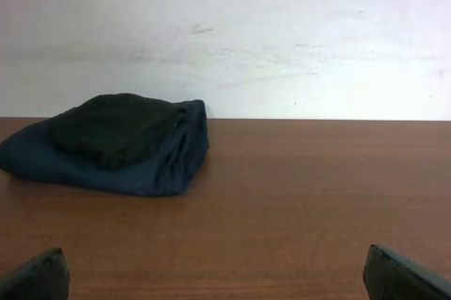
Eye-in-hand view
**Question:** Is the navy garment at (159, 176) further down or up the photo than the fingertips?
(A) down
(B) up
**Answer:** B

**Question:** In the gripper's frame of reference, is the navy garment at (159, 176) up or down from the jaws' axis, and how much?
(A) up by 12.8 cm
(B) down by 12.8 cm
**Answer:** B

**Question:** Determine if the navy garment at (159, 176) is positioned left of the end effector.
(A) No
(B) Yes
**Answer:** B

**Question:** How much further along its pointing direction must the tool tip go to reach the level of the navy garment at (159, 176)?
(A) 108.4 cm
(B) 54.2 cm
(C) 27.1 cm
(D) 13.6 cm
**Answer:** C

